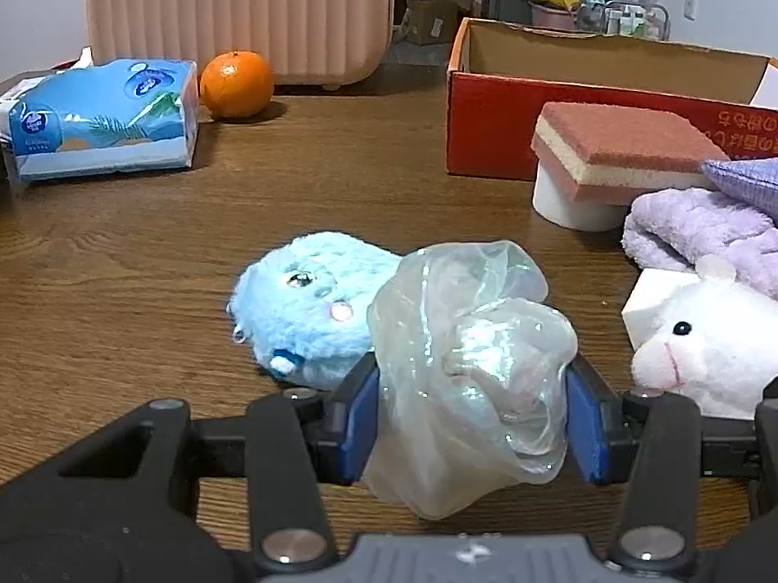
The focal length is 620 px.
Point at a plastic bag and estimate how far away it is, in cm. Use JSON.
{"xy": [471, 354], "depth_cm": 12.2}
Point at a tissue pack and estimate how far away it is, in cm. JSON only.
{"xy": [120, 113], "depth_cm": 35.4}
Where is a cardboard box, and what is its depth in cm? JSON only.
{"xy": [494, 120], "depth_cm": 38.7}
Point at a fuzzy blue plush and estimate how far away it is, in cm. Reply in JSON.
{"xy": [298, 302], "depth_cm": 21.1}
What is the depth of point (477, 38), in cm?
58.0
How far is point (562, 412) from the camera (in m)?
0.123
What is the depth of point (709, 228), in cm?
27.2
